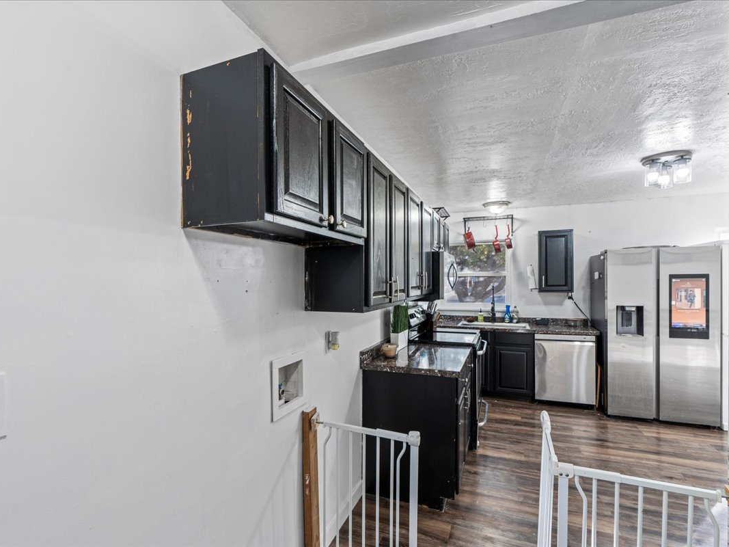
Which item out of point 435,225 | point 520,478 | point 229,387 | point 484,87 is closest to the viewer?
point 229,387

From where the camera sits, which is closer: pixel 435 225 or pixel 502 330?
pixel 435 225

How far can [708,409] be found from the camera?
146 inches

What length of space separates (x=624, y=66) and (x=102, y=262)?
7.32ft

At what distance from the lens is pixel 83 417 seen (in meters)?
0.86

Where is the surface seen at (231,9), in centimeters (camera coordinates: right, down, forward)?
(-50, -98, 134)

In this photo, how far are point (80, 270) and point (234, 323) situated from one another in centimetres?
58

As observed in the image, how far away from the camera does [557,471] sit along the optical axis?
1.36 m

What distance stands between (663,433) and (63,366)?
4.76 m

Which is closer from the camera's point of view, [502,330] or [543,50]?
[543,50]

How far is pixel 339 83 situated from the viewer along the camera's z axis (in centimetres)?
186

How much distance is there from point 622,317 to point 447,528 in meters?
3.10

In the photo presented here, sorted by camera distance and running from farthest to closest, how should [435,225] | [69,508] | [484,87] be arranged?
[435,225] > [484,87] > [69,508]

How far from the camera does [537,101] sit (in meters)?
2.02

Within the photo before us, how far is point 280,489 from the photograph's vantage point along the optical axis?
5.32 ft

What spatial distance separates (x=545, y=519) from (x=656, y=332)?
325cm

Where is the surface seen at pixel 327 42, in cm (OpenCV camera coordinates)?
(-16, -97, 152)

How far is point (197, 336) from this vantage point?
119 cm

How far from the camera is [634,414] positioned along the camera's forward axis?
393 centimetres

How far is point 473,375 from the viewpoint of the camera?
10.6 feet

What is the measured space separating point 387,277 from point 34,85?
5.29 feet

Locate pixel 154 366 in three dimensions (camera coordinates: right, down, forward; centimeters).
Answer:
(-61, 27, 104)
